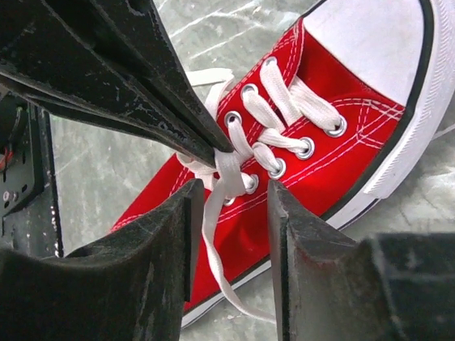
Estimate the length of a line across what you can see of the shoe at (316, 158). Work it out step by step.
Physical span ≈ 8.7 cm
Opposite edges: (235, 82), (369, 208)
Span in pixels = √((369 − 235)² + (208 − 82)²) = 184 px
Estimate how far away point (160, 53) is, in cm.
11.3
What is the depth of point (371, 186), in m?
0.147
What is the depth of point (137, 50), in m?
0.106
